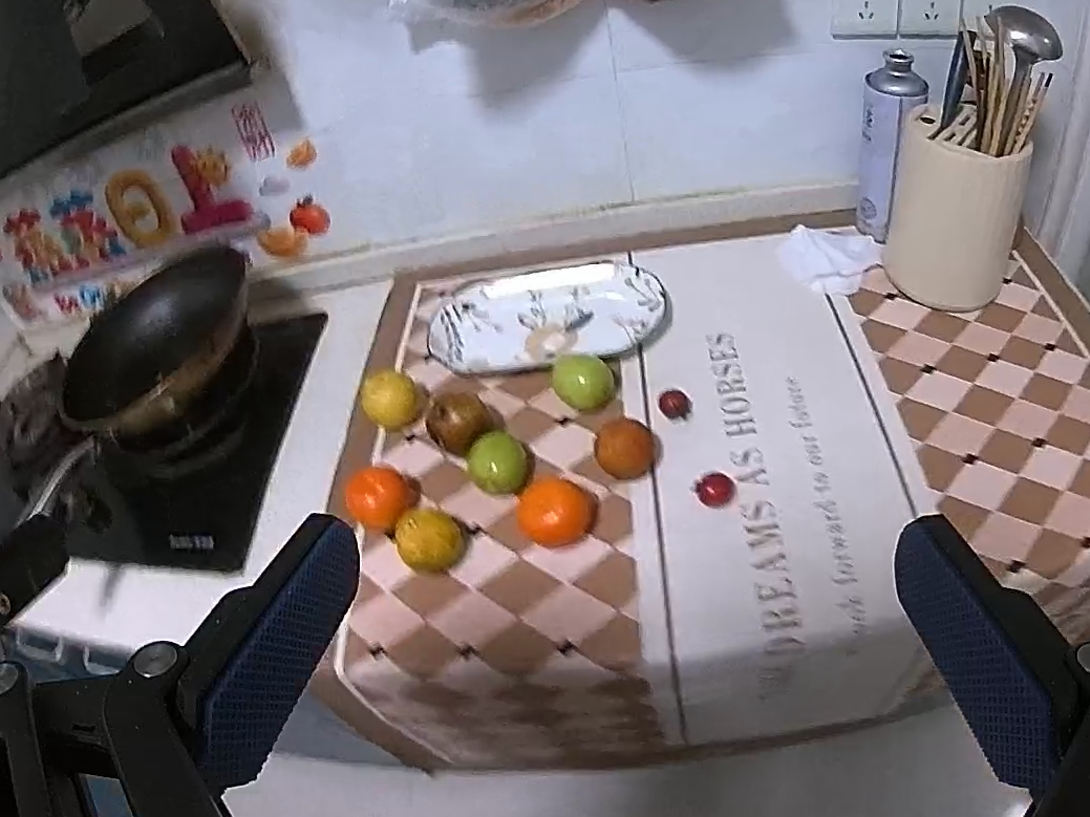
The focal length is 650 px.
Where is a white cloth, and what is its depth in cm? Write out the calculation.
Pixel: (826, 257)
Endpoints: (779, 256), (872, 268)
Size in pixels = √((872 - 779)² + (268 - 256)²) = 94 px
Real size ≈ 11.7 cm
Depth = focal length · real size / size in pixels = 650 · 11.7 / 94 = 80.9 cm
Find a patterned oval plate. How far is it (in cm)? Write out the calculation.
Pixel: (548, 317)
Endpoints: (427, 337), (670, 300)
Size in pixels = √((670 - 427)² + (337 - 300)²) = 246 px
Real size ≈ 28.6 cm
Depth = focal length · real size / size in pixels = 650 · 28.6 / 246 = 75.6 cm
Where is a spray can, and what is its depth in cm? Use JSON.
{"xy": [889, 136], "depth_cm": 69.8}
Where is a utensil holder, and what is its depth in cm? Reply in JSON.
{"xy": [957, 220], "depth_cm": 61.6}
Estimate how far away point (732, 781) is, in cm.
97.0
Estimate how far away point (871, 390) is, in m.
0.628
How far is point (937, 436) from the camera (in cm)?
57.5
